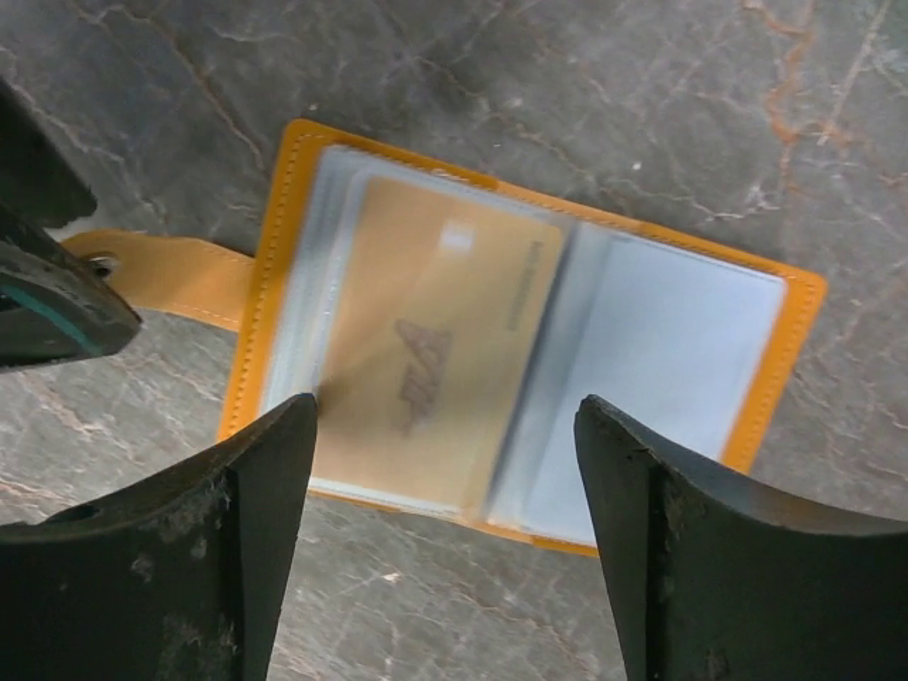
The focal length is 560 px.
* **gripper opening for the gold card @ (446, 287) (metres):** 0.056
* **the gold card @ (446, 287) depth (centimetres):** 15.5
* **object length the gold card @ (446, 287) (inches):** 3.6
